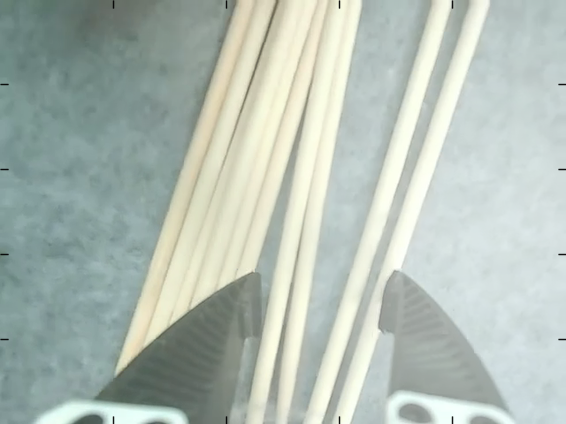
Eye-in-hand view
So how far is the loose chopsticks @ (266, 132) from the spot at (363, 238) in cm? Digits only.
4.7

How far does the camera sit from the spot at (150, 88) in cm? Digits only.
12.8

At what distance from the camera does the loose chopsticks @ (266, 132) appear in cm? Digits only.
12.7

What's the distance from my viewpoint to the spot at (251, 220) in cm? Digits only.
13.0

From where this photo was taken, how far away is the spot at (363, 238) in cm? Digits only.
13.1

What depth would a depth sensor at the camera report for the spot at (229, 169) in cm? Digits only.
12.9

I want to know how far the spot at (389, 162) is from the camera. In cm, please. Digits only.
12.9

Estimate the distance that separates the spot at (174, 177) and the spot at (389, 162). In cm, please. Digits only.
7.0

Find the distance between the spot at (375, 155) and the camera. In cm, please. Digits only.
13.2

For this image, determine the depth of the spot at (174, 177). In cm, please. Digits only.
13.0

